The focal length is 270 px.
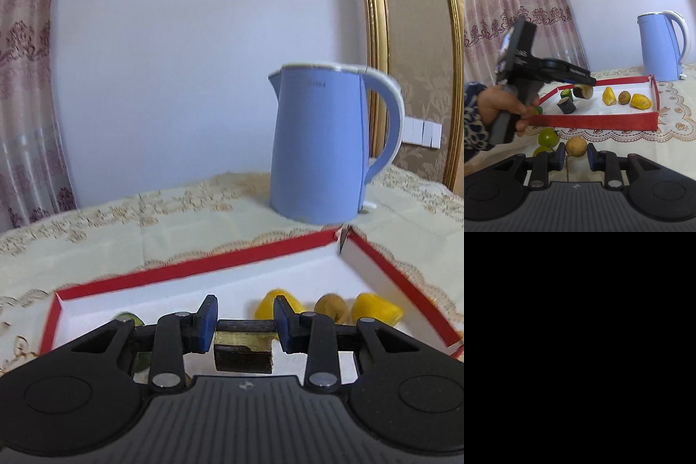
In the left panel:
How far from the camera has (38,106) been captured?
0.84 m

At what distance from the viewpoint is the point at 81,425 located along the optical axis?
40 mm

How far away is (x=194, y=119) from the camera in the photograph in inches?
36.56

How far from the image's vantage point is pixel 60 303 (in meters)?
0.22

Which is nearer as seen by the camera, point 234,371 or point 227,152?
point 234,371

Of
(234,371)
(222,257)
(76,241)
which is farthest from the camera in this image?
(76,241)

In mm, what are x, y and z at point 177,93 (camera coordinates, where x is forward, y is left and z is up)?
(879, 207, 513)

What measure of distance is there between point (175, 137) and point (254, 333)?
3.162 ft

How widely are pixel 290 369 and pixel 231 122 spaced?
2.950 ft

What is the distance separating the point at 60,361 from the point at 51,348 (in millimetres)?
165

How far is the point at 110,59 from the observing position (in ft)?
2.66

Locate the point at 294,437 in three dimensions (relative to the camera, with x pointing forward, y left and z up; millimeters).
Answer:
(41, -12, -41)

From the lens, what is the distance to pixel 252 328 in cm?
13.1

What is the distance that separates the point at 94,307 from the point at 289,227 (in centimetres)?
27.4

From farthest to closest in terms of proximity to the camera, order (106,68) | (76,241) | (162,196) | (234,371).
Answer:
(106,68) → (162,196) → (76,241) → (234,371)

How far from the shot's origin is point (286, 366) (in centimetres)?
18.1

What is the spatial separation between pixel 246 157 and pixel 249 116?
0.523ft

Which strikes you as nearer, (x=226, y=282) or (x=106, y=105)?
(x=226, y=282)

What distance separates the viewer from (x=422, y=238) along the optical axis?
1.066 feet

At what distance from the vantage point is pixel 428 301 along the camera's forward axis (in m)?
0.18

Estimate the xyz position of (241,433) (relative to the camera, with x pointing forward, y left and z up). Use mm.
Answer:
(43, -1, -41)

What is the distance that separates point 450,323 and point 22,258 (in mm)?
537

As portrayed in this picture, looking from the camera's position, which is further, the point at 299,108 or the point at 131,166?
the point at 131,166
